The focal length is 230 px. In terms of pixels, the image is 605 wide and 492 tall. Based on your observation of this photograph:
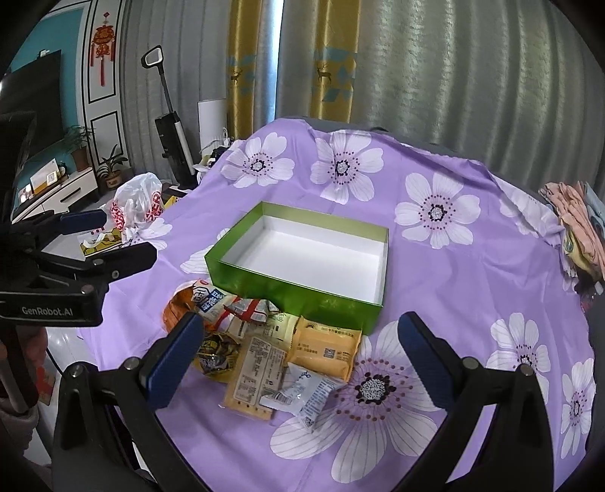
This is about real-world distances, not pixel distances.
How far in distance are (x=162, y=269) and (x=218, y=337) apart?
0.772 feet

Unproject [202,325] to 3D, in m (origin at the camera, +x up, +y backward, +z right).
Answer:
(-0.038, -0.101, -0.050)

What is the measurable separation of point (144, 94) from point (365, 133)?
1.946 m

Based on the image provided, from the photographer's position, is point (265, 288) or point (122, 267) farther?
point (265, 288)

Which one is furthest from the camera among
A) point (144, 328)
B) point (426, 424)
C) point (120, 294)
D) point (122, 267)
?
point (120, 294)

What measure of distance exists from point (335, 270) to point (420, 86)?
913 millimetres

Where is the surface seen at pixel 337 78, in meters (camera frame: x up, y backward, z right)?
(0.770, -0.849, 0.152)

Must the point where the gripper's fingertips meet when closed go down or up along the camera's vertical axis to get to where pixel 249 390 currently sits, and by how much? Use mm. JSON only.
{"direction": "down", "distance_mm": 122}

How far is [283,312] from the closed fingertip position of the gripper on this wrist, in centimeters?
22.8

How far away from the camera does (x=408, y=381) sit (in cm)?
25.3

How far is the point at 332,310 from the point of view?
0.305m

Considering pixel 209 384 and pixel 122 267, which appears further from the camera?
pixel 209 384

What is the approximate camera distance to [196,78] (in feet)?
3.580

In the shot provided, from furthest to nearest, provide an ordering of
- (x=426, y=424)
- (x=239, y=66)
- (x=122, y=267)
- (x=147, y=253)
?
(x=239, y=66) → (x=426, y=424) → (x=147, y=253) → (x=122, y=267)

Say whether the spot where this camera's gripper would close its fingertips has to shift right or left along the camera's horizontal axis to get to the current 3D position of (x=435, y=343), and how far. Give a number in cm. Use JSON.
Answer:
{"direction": "right", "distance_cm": 5.1}

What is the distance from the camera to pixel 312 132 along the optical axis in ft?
2.012

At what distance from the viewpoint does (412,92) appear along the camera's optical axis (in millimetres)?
770

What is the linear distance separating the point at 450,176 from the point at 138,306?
76.6 cm

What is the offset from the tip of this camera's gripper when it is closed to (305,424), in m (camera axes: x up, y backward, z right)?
(-0.154, -0.067, 0.000)

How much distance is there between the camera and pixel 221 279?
1.153 feet

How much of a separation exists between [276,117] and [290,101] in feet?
0.363

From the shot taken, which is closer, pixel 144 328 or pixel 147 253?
pixel 147 253

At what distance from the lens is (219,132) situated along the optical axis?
1.112 m

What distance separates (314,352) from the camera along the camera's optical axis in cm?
26.8

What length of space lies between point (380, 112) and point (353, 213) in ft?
1.995

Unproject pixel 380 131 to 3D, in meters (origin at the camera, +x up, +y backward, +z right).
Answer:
(0.351, -0.618, 0.235)

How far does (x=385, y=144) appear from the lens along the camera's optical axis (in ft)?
1.910
